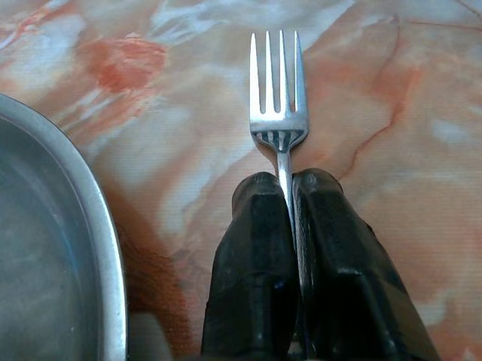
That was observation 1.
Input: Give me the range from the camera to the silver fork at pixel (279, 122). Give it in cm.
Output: The camera is 12 cm from the silver fork at pixel (279, 122).
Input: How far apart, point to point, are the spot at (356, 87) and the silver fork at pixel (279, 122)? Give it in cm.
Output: Looks like 4 cm.
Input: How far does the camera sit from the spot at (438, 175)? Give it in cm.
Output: It's 11 cm away.
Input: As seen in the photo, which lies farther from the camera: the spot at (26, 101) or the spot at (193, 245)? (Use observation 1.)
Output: the spot at (26, 101)
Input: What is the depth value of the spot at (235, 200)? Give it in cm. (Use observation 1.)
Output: 10 cm or so.
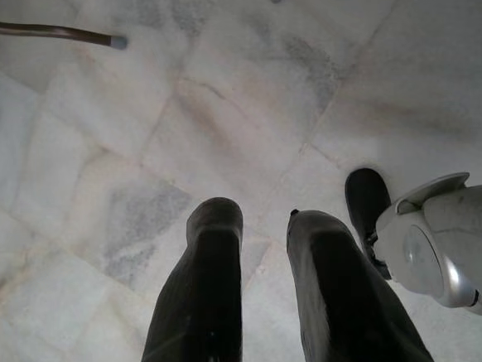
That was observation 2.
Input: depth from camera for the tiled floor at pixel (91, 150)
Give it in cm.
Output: The depth is 73 cm.
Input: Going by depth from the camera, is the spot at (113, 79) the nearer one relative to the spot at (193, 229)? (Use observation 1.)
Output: No
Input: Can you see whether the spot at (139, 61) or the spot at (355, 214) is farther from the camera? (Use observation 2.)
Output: The farther one is the spot at (139, 61).
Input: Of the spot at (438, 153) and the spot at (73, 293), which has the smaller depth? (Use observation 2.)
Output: The nearer one is the spot at (438, 153).
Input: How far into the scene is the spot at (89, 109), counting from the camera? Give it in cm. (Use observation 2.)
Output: About 73 cm.
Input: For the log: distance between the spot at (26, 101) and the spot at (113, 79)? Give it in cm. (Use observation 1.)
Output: roughly 4 cm
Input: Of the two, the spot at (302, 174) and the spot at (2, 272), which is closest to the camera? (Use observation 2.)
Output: The nearer one is the spot at (302, 174).
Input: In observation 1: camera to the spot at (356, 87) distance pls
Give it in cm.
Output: Somewhere near 13 cm.
